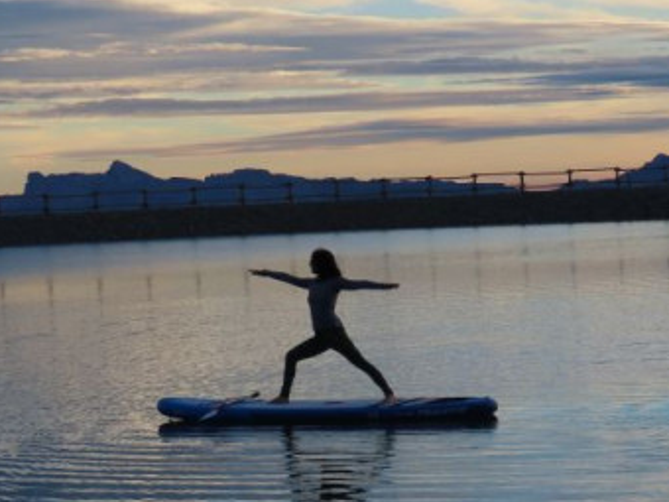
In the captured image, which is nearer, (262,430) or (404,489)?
(404,489)

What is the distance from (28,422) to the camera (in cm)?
1857

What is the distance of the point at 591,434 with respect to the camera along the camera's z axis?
51.7 ft

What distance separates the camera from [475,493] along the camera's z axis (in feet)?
42.9

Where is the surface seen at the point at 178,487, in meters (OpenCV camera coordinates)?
(-1.15, 1.74, 14.16)

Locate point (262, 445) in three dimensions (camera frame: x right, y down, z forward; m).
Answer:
(-0.60, 1.64, 16.15)

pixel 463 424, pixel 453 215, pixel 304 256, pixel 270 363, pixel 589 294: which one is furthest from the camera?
pixel 453 215

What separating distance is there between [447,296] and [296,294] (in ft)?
16.5

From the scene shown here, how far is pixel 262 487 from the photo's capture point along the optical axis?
13.9 m

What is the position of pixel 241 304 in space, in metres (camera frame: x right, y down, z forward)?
(-1.71, 0.97, 35.17)

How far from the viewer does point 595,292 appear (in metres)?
33.5

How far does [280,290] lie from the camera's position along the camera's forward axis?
3990cm

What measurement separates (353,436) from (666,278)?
2091 cm

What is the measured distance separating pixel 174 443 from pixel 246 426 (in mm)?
1077

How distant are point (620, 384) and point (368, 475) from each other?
223 inches

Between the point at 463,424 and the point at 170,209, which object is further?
the point at 170,209

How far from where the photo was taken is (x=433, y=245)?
60.1m

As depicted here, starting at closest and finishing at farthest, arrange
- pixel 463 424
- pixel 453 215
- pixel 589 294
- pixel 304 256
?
1. pixel 463 424
2. pixel 589 294
3. pixel 304 256
4. pixel 453 215

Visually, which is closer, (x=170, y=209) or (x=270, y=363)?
(x=270, y=363)

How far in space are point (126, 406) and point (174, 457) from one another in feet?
13.3

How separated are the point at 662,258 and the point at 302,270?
8354 mm

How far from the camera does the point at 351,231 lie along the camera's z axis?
77839 mm

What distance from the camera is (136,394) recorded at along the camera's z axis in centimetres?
2070
